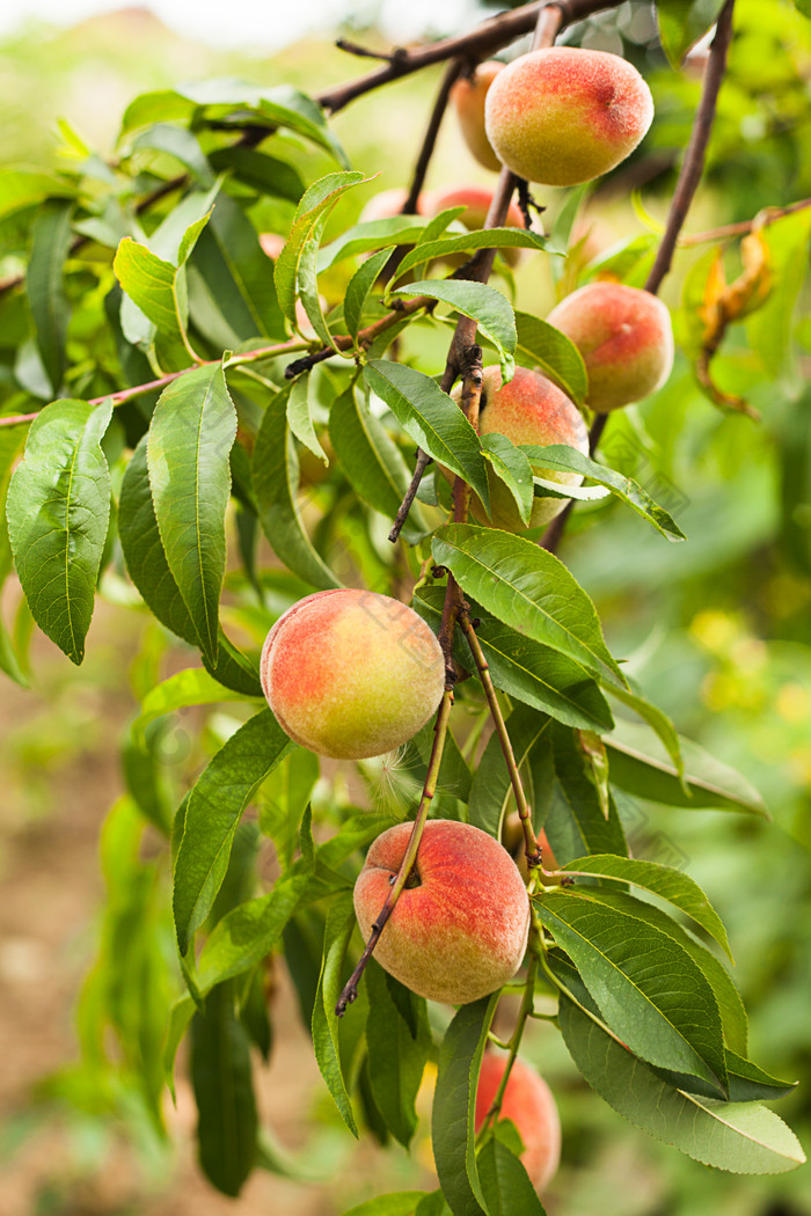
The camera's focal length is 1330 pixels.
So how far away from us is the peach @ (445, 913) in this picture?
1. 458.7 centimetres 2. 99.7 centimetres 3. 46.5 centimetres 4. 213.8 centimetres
3. 46.5 centimetres
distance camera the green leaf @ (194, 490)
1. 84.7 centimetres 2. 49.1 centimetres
2. 49.1 centimetres
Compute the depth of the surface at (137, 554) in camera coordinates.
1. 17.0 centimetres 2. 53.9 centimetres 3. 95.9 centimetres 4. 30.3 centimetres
2. 53.9 centimetres
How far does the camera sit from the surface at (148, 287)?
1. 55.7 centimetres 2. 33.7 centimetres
1. 55.7 centimetres
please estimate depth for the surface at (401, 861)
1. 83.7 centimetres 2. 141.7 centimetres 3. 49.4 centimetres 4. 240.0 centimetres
3. 49.4 centimetres
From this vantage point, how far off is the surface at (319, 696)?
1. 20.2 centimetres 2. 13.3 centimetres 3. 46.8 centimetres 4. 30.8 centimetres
3. 46.8 centimetres
